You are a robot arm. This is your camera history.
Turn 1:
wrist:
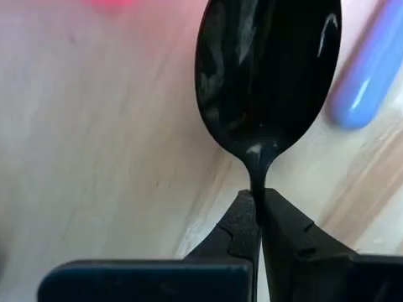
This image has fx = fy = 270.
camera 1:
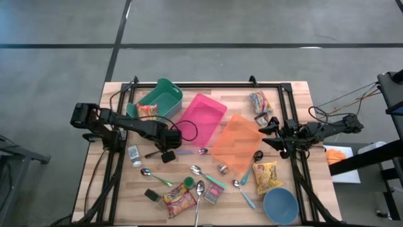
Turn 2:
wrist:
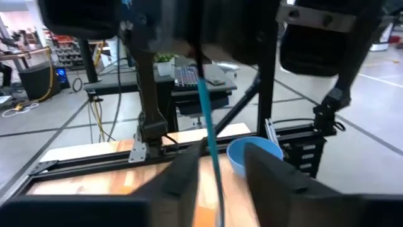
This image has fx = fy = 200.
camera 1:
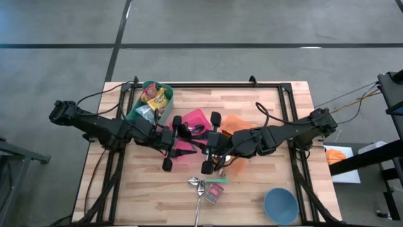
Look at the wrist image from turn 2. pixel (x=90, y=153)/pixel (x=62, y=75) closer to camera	pixel (x=90, y=153)
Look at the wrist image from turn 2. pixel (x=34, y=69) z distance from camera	3.673 metres
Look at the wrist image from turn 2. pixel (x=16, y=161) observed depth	2.272 metres
